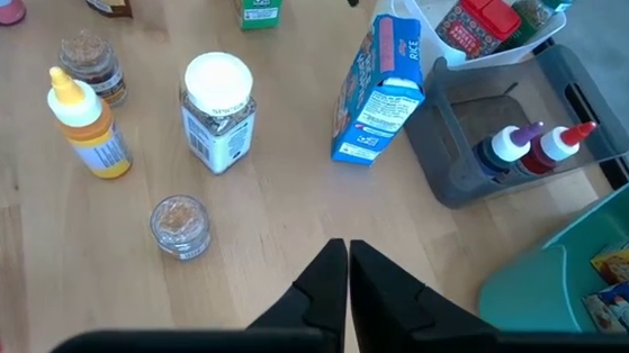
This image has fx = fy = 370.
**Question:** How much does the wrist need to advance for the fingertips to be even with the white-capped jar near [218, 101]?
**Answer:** About 15.2 cm, forward only.

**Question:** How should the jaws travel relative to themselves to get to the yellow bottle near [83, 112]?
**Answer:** The move is 15.9 cm to the left, 2.2 cm up and 13.9 cm forward.

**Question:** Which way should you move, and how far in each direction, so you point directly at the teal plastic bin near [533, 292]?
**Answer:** 15.2 cm to the right and 10.9 cm down.

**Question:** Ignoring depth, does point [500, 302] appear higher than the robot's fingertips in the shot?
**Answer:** No.

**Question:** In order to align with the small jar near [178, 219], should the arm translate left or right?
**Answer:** From what I can see, left.

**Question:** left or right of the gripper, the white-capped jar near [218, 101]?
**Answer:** That's left.

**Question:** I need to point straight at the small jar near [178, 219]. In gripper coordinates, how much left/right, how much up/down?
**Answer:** The alignment correction needed for the small jar near [178, 219] in the tool frame is 10.7 cm to the left and 5.2 cm down.

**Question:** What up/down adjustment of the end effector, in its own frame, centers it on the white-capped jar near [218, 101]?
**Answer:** The white-capped jar near [218, 101] is 2.7 cm up.

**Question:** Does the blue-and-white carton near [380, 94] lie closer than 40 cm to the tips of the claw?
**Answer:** yes

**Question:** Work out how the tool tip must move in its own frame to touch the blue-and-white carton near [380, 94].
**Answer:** The fingertips will meet the blue-and-white carton near [380, 94] after a gripper-frame move of 3.7 cm to the right, 2.9 cm up and 18.1 cm forward.

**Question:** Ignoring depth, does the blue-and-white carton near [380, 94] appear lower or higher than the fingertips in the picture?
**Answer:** The blue-and-white carton near [380, 94] is higher in the picture.

